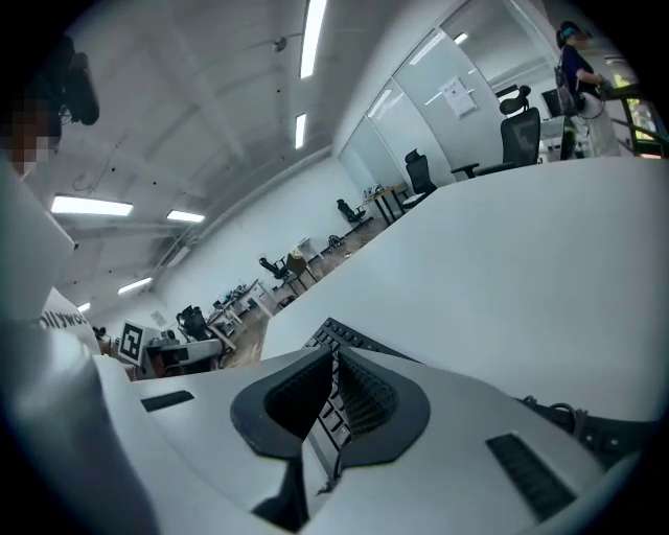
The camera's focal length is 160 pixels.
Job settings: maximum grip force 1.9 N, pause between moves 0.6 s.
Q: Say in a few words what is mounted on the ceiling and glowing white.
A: long light fixtures
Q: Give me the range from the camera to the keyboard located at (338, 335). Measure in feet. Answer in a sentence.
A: It's 0.9 feet away.
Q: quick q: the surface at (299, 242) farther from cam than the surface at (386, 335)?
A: yes
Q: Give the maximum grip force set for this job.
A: 1.9 N
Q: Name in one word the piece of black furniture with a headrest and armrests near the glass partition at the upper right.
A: Chair
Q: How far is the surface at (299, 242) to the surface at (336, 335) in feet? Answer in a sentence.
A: The distance is about 16.6 feet.
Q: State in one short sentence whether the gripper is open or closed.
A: The gripper is slightly open, with a narrow gap between its fingers.
